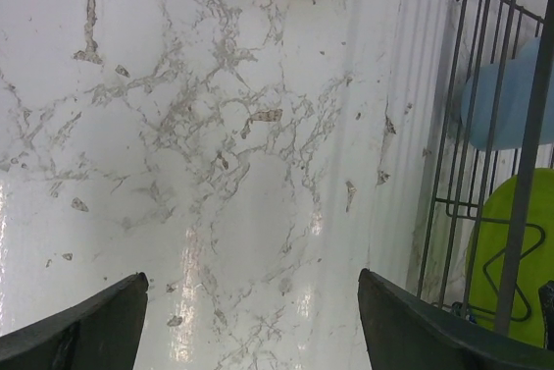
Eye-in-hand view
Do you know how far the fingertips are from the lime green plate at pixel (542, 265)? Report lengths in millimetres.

282

